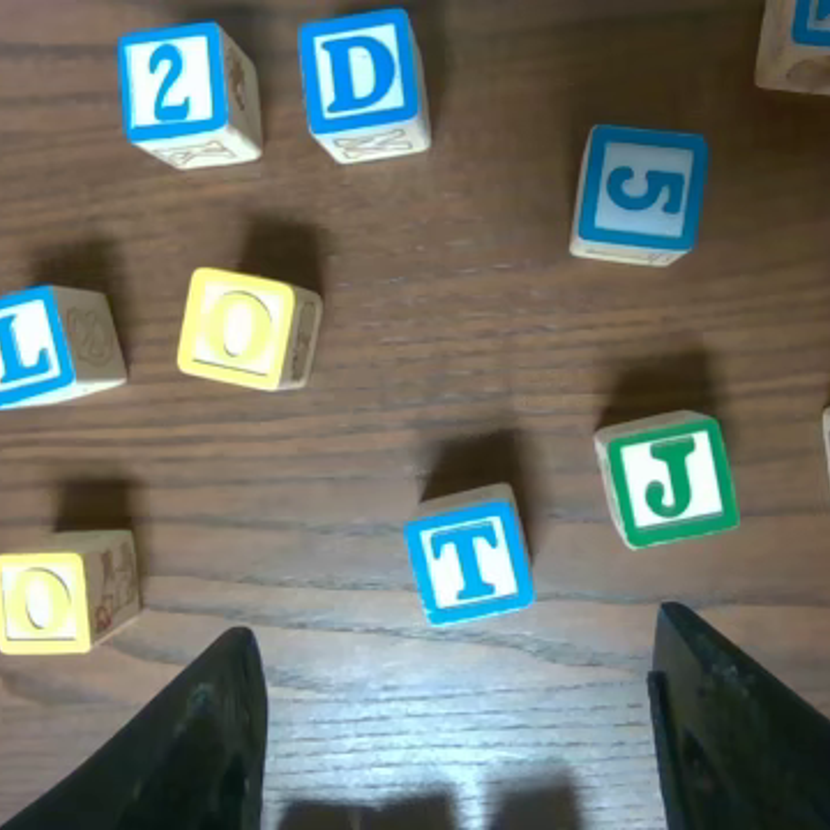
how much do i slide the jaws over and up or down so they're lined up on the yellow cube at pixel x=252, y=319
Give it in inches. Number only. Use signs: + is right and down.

(-2.0, -0.3)

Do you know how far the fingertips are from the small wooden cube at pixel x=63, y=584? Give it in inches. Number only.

6.4

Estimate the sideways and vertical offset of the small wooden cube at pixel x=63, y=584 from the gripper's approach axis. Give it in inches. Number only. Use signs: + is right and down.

(-4.3, 2.5)

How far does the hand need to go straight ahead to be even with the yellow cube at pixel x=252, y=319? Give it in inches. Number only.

4.9

